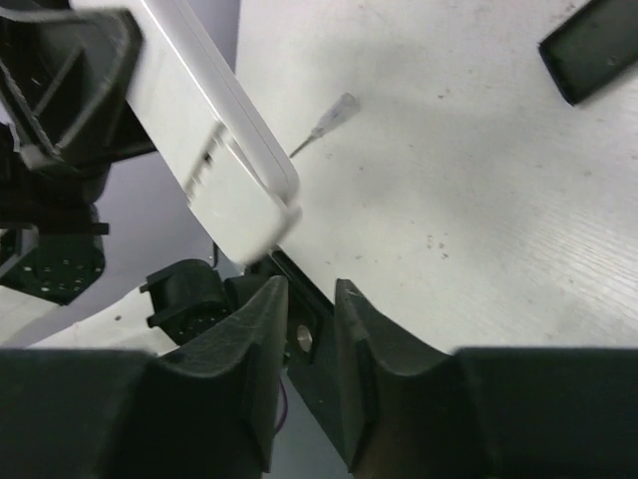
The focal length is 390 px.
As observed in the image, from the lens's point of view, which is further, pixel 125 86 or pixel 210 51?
pixel 125 86

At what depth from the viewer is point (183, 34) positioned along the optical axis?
5.19 inches

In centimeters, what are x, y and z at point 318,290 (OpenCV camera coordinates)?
(0.2, 5.7, 42.9)

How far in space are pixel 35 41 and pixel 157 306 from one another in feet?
0.918

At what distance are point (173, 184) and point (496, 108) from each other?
56.7 cm

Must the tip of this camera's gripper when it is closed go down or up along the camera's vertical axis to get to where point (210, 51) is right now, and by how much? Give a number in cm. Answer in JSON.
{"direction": "up", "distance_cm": 8.3}

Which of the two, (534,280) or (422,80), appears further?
(422,80)

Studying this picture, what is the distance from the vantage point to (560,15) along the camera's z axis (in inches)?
7.67

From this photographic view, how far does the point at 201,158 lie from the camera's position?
0.474 ft

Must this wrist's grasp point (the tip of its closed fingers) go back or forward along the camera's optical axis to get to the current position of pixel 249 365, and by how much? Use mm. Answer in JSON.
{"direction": "back", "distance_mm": 82}

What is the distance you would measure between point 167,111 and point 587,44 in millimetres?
191

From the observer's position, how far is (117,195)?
63.1 centimetres

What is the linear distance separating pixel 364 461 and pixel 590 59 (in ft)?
0.668

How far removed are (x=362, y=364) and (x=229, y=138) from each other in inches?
3.51

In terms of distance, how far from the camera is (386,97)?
0.308 m

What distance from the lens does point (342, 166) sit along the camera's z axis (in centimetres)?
36.8

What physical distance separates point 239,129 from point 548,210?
6.70 inches

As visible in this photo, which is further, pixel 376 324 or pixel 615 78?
pixel 615 78

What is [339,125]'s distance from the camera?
366mm

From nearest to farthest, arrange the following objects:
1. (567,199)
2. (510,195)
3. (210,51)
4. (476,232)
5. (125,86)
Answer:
(210,51) → (125,86) → (567,199) → (510,195) → (476,232)

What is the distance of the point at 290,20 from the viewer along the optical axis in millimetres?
427

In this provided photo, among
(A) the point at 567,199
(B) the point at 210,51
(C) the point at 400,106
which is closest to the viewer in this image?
(B) the point at 210,51

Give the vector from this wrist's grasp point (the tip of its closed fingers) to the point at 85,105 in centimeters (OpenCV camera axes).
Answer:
(-10.1, -7.8, 2.5)

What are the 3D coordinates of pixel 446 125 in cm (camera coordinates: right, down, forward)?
(8.6, -7.5, 26.1)

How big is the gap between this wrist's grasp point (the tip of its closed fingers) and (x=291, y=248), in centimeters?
32.0

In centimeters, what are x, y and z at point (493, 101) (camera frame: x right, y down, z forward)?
(10.5, -8.1, 23.0)

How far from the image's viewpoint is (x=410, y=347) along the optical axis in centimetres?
8.2
